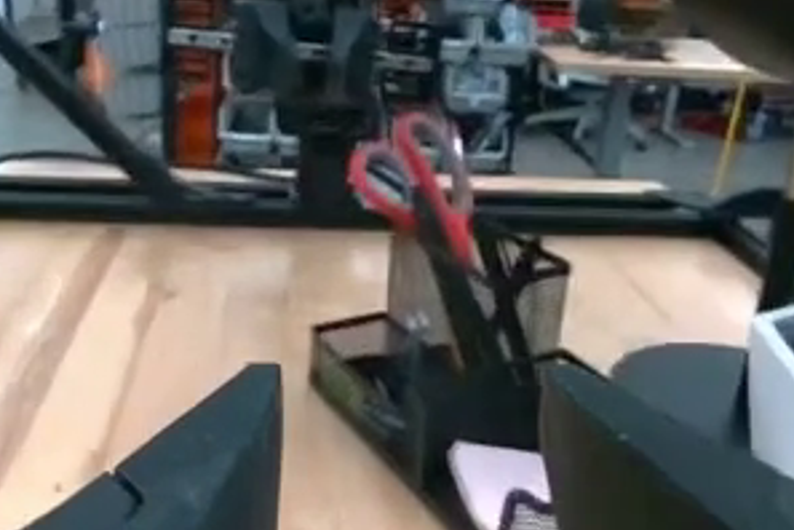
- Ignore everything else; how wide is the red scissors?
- 77 mm.
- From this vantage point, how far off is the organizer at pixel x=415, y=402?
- 426 mm.
